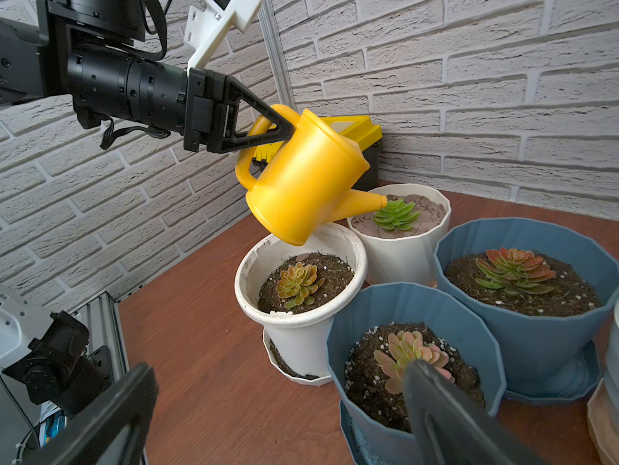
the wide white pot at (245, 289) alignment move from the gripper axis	1.9in to the left; 5.0in down.
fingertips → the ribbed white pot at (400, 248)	11.5in.
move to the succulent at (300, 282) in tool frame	0.8in to the right; 4.8in down; 8.4in forward.
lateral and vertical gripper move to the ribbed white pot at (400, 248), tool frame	6.0in to the right; 3.4in down.
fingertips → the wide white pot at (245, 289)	9.7in.
